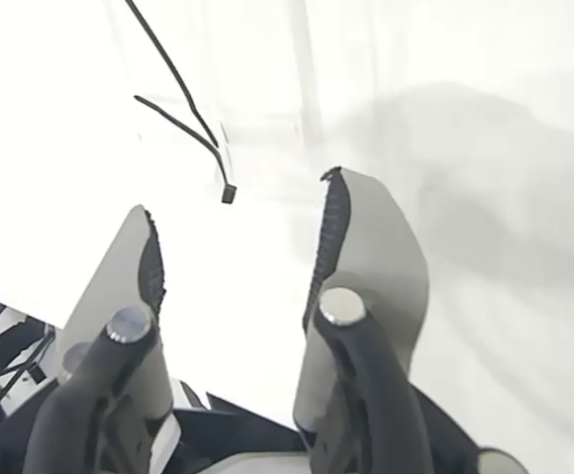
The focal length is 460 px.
### Depth order question: does the spot at <374, 144> come after the spot at <147, 112> going away from the camera? Answer yes or no.
no

### Please tell me the depth of the spot at <80, 88> as seen from the camera.
22.4 centimetres

### Quick one: depth of the spot at <545, 147>?
11.7 centimetres

### Which has the lower depth value, the spot at <384, 195> or the spot at <79, 52>?
the spot at <384, 195>

